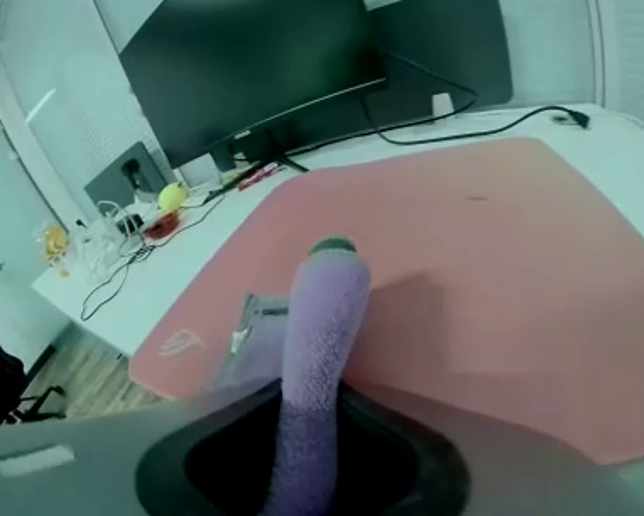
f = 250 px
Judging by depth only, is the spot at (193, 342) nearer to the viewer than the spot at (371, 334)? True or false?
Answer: false
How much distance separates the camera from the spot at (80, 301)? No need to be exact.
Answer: about 45 cm
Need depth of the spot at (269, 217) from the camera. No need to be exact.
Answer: about 39 cm
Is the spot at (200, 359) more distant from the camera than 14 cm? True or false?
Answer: true
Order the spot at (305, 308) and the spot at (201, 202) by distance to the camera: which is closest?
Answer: the spot at (305, 308)
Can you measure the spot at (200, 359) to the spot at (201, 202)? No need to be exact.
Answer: about 54 cm
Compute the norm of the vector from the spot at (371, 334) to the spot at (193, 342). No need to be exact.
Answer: about 17 cm
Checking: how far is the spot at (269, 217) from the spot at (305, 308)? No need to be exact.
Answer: about 31 cm
